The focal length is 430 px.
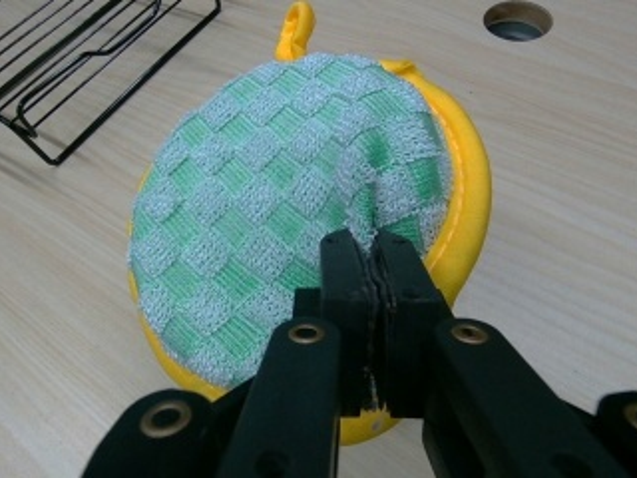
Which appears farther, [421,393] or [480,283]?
[480,283]

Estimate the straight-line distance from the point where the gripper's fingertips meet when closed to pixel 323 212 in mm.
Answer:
16

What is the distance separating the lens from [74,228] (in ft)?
0.918

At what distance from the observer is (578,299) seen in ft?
0.703

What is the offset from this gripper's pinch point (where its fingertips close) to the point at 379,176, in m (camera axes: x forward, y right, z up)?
(0.005, 0.006, 0.023)

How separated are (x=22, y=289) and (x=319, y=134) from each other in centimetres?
23.4

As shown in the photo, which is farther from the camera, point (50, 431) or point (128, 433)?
point (50, 431)

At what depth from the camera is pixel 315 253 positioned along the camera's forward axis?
112 mm

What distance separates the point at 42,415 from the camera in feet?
0.728

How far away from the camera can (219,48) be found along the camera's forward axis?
0.353 metres

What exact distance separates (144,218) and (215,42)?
26.9cm

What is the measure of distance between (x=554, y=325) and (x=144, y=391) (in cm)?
20.8

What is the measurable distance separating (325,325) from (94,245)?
243 millimetres

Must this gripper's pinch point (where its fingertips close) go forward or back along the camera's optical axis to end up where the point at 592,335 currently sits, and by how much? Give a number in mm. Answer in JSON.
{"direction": "forward", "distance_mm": 93}

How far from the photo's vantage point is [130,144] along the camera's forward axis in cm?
31.1

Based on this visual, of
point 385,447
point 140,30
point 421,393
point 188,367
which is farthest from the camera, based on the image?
point 140,30

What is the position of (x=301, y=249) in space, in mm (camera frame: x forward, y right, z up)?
(113, -4, -3)

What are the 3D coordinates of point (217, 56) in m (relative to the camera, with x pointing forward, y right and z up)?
(0.349, -0.081, 0.147)

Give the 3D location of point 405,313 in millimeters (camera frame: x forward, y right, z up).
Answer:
(74, 15, -13)

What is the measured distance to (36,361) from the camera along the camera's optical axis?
23.7 cm

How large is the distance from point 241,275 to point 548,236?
0.187m

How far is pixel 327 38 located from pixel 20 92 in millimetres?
256

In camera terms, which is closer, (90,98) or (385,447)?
(385,447)

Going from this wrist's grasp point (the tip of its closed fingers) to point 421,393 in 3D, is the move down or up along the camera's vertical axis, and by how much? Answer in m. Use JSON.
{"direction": "down", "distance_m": 0.021}

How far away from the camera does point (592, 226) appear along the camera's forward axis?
23.3 centimetres

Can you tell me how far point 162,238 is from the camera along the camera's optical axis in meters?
0.133

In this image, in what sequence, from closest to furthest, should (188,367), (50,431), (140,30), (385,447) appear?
1. (188,367)
2. (385,447)
3. (50,431)
4. (140,30)
